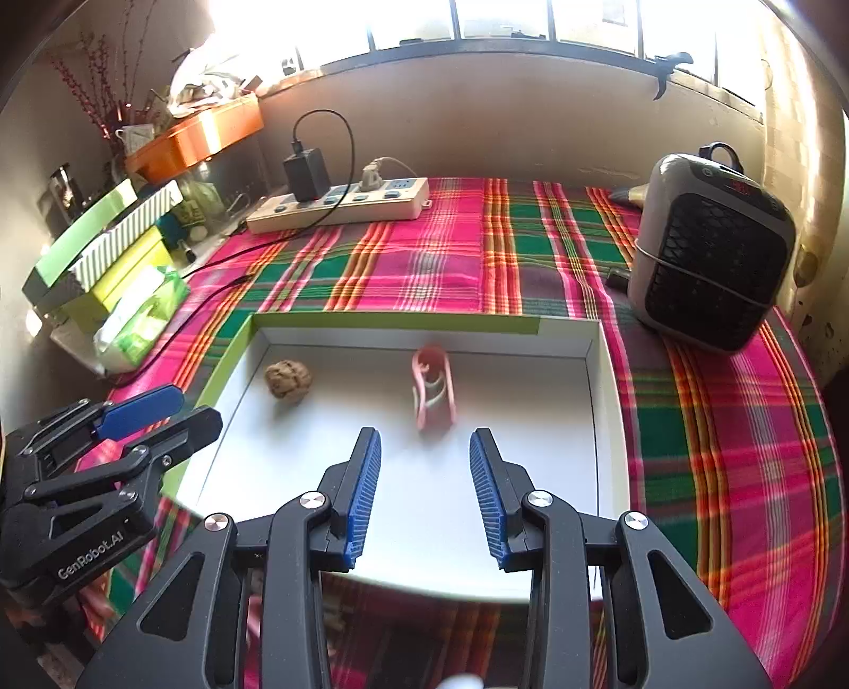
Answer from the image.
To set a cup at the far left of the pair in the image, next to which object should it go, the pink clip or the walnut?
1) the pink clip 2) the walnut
2) the walnut
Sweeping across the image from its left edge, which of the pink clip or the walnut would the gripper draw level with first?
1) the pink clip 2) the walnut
2) the walnut
